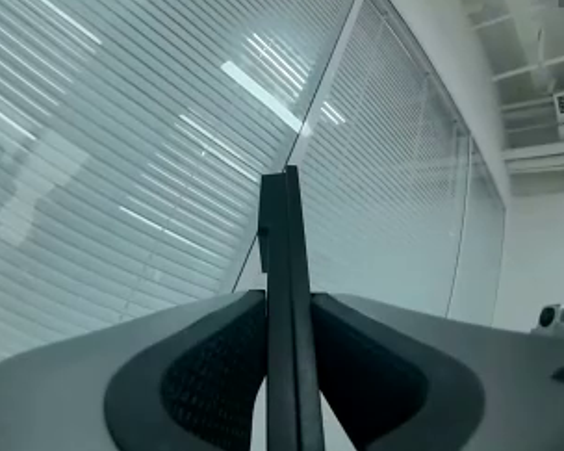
distance camera the spot at pixel [99, 214]
Reply in plain English.
0.39 m or so.

Range to the spot at pixel [488, 192]? Reply in plain English.
1.58 m or so.

Please estimate how far the spot at pixel [115, 273] lies from the spot at pixel [488, 192]. Reply in plain English.
Around 1.99 m.

I'd like to know the distance between the spot at pixel [451, 30] and the spot at pixel [284, 212]. Reply in plain English.
That's roughly 1.85 m.

what is distance of the spot at pixel [288, 47] to the camera
Reply in plain English.
The spot at pixel [288, 47] sits about 0.59 m away.

